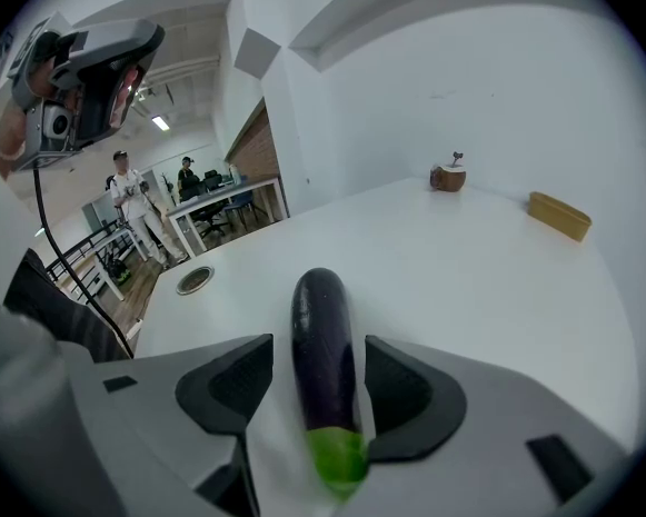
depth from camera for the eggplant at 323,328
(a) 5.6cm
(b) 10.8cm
(b) 10.8cm
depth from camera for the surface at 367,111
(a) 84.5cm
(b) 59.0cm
(b) 59.0cm
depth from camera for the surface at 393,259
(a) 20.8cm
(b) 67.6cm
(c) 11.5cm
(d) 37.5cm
(a) 20.8cm
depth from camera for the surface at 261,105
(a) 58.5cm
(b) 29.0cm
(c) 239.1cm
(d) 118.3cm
(d) 118.3cm
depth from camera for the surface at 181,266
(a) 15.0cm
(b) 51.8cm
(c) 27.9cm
(c) 27.9cm
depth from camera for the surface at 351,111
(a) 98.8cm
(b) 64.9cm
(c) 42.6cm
(b) 64.9cm
